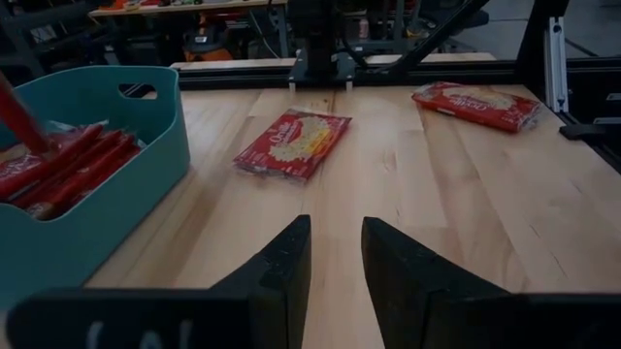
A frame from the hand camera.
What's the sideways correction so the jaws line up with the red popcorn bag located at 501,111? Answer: Looks like 0.256 m right.
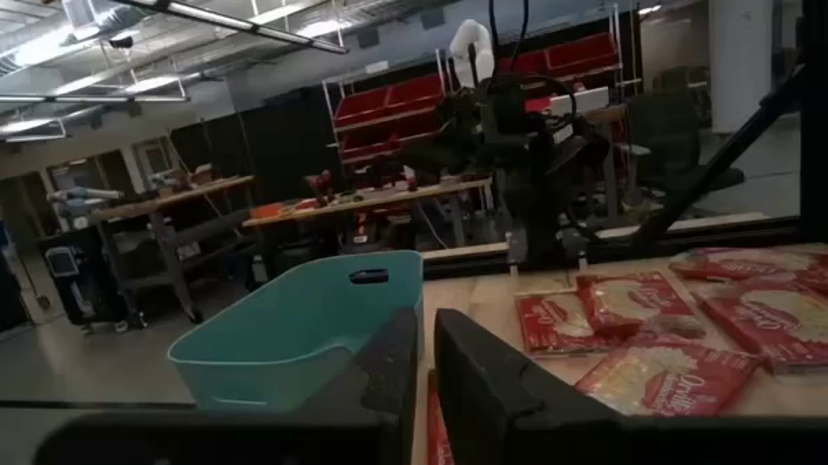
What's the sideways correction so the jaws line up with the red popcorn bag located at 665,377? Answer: Looks like 0.222 m right.
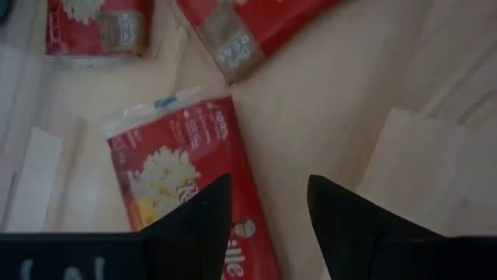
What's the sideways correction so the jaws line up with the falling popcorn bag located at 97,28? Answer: Looks like 0.122 m left.
